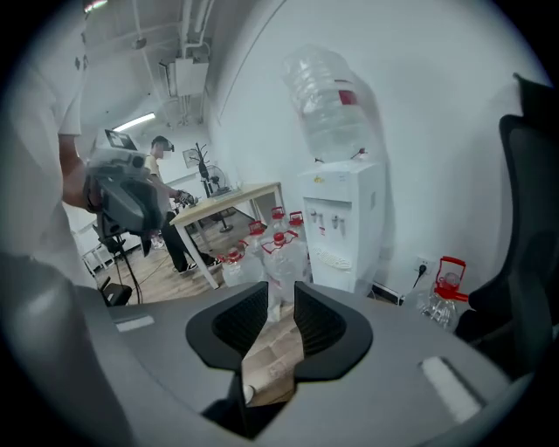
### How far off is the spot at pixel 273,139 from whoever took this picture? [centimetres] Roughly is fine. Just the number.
102

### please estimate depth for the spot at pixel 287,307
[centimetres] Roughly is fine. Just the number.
80

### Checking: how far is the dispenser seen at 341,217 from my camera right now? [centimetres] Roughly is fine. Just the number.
45

